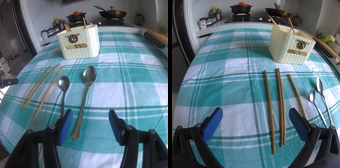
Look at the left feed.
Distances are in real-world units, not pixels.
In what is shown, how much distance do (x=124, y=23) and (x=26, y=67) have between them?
1071 mm

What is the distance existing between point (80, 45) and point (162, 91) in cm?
31.8

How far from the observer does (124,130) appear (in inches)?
2.33

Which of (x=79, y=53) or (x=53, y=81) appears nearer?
(x=53, y=81)

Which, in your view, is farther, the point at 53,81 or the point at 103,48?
the point at 103,48

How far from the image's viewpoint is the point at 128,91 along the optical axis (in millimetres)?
185

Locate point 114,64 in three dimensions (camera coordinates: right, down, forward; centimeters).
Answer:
(10.5, -6.8, 27.2)

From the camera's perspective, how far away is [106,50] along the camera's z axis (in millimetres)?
363

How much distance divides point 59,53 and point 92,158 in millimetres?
486

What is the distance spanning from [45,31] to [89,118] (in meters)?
0.996

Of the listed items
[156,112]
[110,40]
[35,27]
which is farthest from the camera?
[35,27]

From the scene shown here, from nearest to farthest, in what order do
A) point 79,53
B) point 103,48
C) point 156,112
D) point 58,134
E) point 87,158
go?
1. point 58,134
2. point 87,158
3. point 156,112
4. point 79,53
5. point 103,48

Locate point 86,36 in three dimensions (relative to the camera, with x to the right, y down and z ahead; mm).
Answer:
(6, -171, 266)

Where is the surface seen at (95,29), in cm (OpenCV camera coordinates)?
(3.8, -20.6, 26.7)

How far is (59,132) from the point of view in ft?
0.218

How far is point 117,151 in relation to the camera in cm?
10.2

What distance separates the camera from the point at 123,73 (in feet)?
0.770

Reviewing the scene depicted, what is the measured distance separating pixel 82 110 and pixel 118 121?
4.48 inches

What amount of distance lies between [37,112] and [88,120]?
14.3 cm

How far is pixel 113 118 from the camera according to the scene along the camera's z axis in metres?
0.080

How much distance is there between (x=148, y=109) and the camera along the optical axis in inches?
5.52

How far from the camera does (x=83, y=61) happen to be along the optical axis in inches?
12.77

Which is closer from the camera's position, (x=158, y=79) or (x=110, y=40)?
(x=158, y=79)
